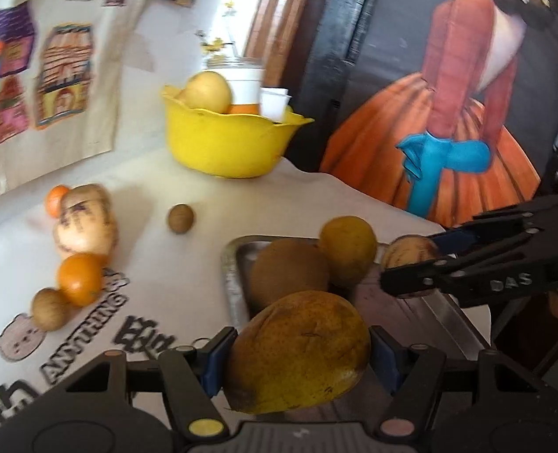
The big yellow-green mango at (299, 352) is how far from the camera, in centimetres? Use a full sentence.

The big yellow-green mango at (299, 352) appears at a camera distance of 10.9 centimetres.

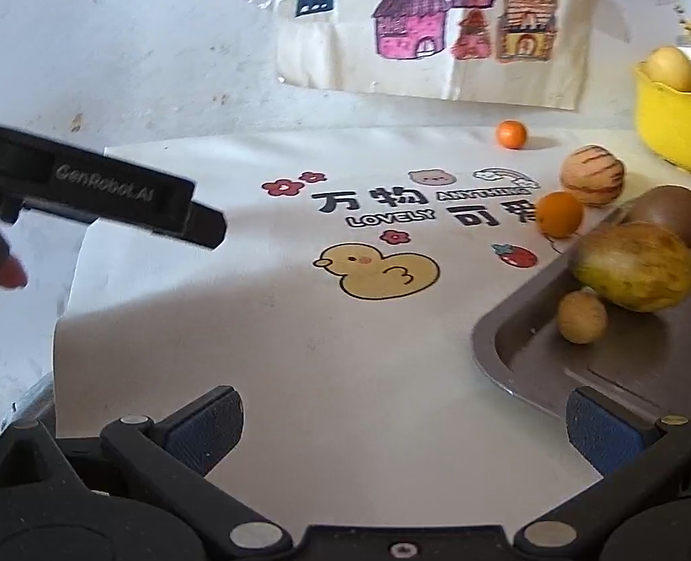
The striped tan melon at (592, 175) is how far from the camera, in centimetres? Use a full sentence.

The striped tan melon at (592, 175) appears at a camera distance of 35.6 centimetres.

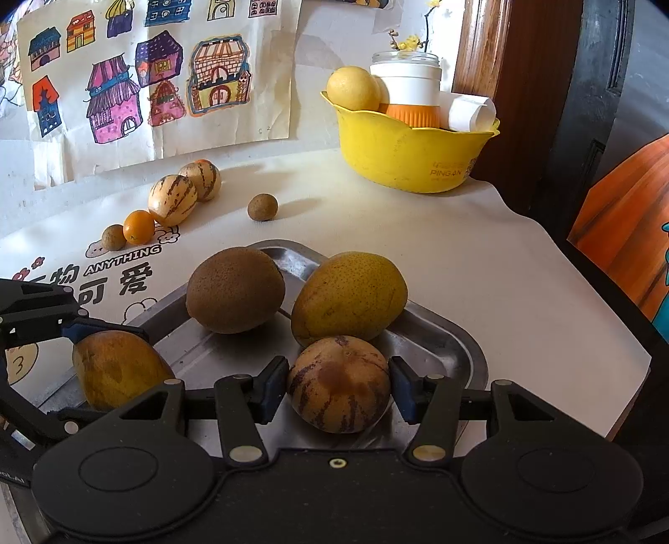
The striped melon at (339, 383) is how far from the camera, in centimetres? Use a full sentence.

The striped melon at (339, 383) appears at a camera distance of 12.0 centimetres.

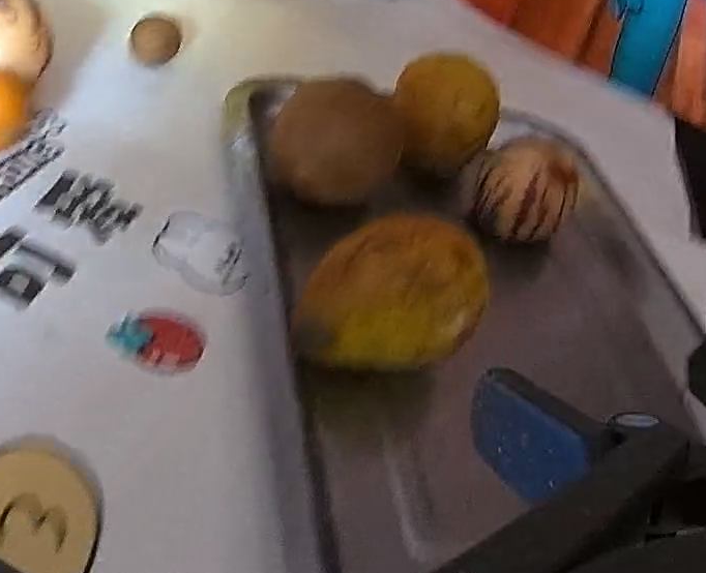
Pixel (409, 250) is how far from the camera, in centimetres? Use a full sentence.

Pixel (409, 250) appears at a camera distance of 24.3 centimetres.

